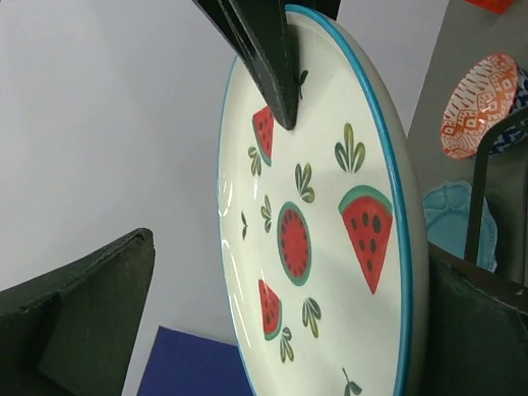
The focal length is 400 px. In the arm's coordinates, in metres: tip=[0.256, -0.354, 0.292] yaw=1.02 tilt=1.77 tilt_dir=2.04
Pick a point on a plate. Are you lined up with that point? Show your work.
Plate: pixel (323, 222)
Going straight down, the gripper lands at: (338, 259)
Gap right in the picture ~ 0.007 m, ignoring height (the point only appears left of the landing spot because of the viewpoint)
Gap up in the picture ~ 0.016 m
Picture right, in the arm's axes = (cos(yaw), sin(yaw)) = (cos(1.02), sin(1.02)) = (0.523, 0.852)
Picture up, in the arm's axes = (-sin(yaw), cos(yaw)) = (-0.852, 0.523)
Move = gap right * picture right + gap up * picture up = 0.007 * (0.523, 0.852) + 0.016 * (-0.852, 0.523) = (-0.010, 0.014) m
Goal = tip + move = (0.256, -0.354) + (-0.010, 0.014) = (0.246, -0.340) m
Length of the move = sqrt((-0.010)**2 + 0.014**2) = 0.017 m
Lined up (within 0.02 m)? 0.017 < 0.02, so yes
